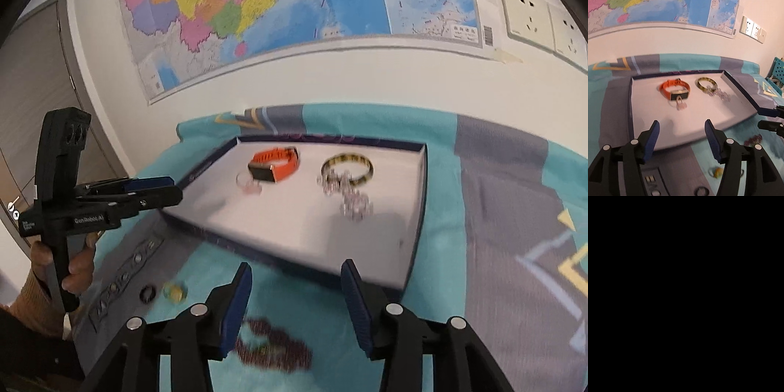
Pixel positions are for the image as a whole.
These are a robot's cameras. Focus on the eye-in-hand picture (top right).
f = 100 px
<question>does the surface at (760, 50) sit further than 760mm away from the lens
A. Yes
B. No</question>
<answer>B</answer>
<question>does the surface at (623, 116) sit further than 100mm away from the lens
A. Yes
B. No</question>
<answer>A</answer>
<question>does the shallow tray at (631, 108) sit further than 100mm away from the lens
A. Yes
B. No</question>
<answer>A</answer>
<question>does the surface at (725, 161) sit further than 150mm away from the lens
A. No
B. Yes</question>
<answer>A</answer>
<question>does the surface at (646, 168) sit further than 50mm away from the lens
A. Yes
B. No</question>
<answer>A</answer>
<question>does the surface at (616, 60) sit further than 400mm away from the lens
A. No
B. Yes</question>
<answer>A</answer>
